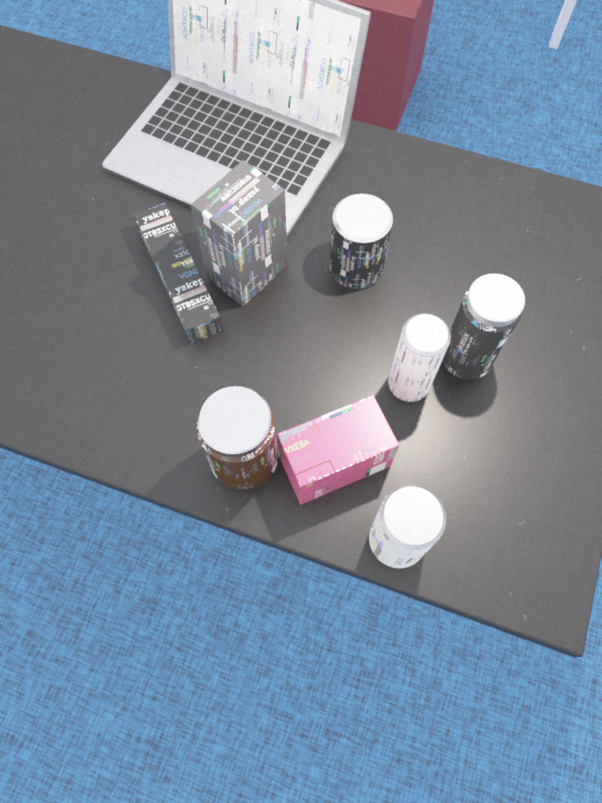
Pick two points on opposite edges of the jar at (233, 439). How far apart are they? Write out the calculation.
Real span ≈ 8.0 cm
Opposite edges: (205, 451), (275, 422)
Apparent span = √((275 - 205)² + (451 - 422)²) = 76 px
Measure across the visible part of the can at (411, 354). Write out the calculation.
Real span ≈ 4.9 cm
Opposite edges: (397, 350), (439, 364)
Apparent span = √((439 - 397)² + (364 - 350)²) = 44 px
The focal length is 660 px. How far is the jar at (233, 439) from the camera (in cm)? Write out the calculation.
Depth = focal length · real span / apparent span = 660 · 8.0 / 76 = 69.5 cm
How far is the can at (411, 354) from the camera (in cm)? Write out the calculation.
Depth = focal length · real span / apparent span = 660 · 4.9 / 44 = 73.5 cm
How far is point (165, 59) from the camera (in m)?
2.25
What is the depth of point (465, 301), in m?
0.74
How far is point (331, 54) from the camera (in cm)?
89.7
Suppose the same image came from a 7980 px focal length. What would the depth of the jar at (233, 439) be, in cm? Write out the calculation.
Depth = focal length · real span / apparent span = 7980 · 8.0 / 76 = 840.0 cm
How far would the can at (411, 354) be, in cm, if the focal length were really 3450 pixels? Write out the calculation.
Depth = focal length · real span / apparent span = 3450 · 4.9 / 44 = 384.2 cm
